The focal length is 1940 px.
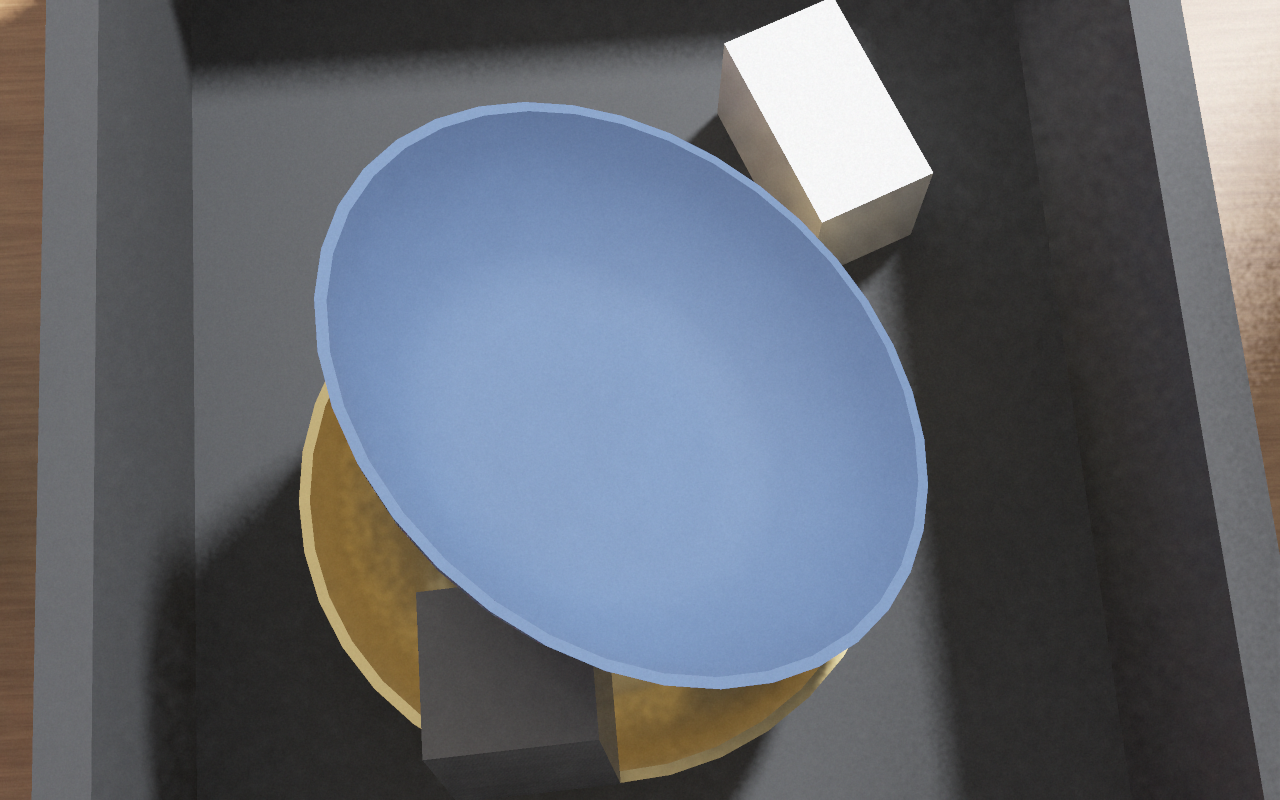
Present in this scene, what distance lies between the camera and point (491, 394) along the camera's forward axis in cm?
49.6

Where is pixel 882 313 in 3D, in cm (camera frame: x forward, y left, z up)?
(61.3, -7.7, 2.7)

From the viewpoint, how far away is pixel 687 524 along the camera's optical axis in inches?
19.80

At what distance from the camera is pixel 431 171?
0.49 meters

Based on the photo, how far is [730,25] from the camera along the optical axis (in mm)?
643

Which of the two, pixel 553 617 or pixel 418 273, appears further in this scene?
pixel 418 273

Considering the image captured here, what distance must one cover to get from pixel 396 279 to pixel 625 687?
0.494 ft

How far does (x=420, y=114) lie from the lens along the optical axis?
63.2cm

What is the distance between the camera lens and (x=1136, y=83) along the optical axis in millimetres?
514

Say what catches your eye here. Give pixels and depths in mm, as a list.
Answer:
- cube [507,706]: 472 mm

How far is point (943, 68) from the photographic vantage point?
639 millimetres

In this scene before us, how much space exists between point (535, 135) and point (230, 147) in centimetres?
15.5

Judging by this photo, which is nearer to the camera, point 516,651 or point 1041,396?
point 516,651

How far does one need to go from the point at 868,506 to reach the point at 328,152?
0.748ft

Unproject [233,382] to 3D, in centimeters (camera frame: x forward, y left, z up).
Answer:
(60.4, 12.7, 0.5)

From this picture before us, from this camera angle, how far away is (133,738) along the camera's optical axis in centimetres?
49.5

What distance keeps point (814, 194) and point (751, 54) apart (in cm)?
4.9

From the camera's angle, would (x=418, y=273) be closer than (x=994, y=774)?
Yes
